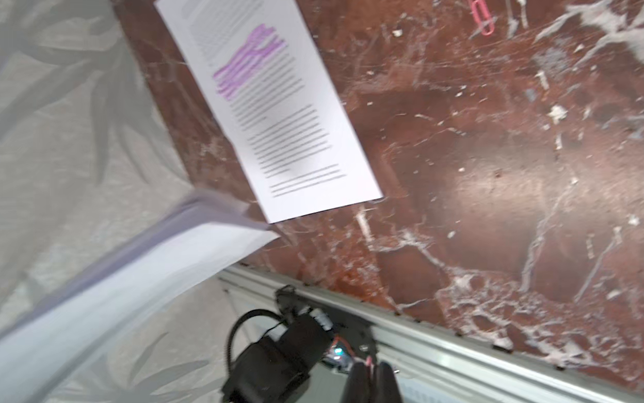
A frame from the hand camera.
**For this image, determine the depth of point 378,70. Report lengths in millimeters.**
Point 378,70 sits about 286 millimeters away.

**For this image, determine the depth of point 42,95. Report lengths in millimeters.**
Point 42,95 sits about 576 millimeters away.

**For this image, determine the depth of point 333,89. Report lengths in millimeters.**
Point 333,89 sits about 330 millimeters away.

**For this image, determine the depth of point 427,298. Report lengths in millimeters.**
Point 427,298 sits about 374 millimeters away.

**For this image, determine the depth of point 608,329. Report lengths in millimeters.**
Point 608,329 sits about 249 millimeters away.

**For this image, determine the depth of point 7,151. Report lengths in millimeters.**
Point 7,151 sits about 560 millimeters away.

